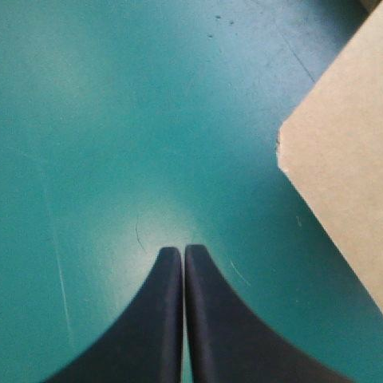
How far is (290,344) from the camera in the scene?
7.1 centimetres

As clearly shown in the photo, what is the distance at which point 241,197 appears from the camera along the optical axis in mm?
272

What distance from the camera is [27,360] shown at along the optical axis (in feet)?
1.05

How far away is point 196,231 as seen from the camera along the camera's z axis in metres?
0.28

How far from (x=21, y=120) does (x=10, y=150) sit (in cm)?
2.6

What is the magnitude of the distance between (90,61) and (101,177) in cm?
8.8

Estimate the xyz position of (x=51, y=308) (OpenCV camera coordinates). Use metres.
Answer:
(-0.110, 0.092, 0.313)

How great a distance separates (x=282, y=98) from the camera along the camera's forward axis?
0.26 meters

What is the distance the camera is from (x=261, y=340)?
0.234ft

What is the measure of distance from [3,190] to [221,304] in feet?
0.93

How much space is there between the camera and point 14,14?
1.015 ft

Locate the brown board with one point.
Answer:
(365, 176)

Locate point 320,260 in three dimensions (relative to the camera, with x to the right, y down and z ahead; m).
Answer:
(0.083, 0.044, 0.262)

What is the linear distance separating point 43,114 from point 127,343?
0.27 metres

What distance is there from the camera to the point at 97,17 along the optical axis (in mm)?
290
